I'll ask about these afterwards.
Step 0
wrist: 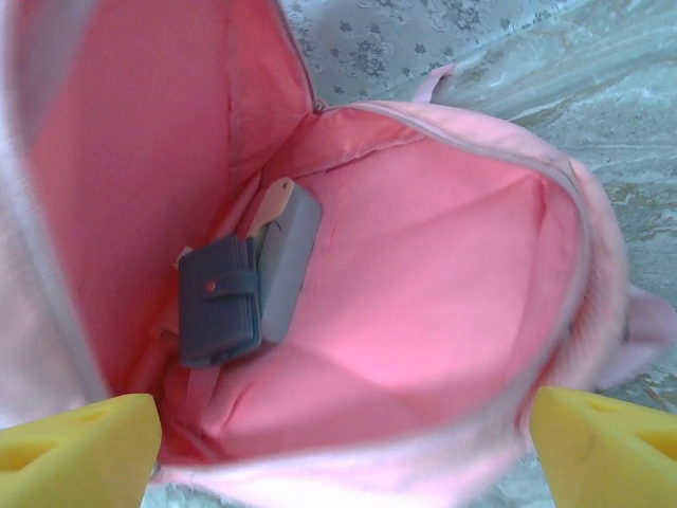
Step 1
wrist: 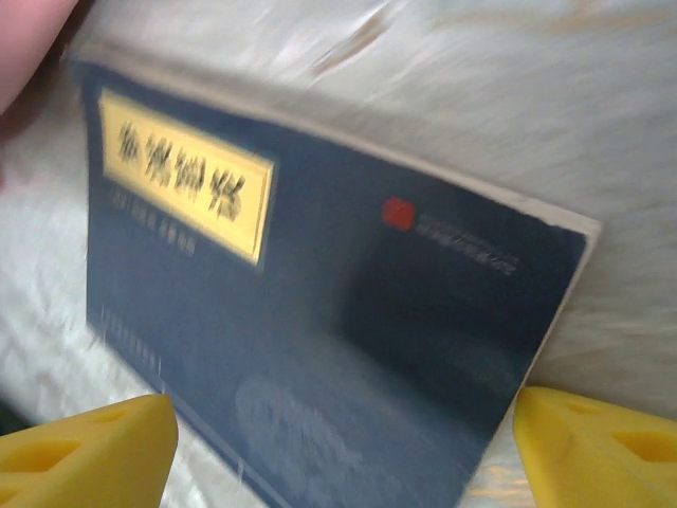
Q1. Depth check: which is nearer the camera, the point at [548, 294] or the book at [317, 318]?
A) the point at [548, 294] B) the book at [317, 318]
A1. A

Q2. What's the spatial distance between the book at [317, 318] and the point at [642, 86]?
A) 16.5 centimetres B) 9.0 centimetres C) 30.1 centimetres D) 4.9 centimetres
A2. B

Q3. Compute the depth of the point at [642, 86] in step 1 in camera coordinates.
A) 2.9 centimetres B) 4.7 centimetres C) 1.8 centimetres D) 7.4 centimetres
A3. D

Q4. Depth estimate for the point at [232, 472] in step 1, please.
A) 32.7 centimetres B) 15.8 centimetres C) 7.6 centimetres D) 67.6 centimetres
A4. B

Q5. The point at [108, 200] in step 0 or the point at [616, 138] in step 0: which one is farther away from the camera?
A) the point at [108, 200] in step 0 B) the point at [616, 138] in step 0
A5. B

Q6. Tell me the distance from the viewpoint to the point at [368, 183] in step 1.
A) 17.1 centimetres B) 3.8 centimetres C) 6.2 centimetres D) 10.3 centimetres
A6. D

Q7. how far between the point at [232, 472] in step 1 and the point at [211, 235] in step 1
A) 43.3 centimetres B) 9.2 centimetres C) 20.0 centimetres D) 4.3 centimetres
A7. B

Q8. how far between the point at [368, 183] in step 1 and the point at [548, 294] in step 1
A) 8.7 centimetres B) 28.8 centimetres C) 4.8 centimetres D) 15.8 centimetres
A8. C

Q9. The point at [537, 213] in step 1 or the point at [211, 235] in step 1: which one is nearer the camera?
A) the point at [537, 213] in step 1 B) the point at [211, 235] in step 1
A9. A

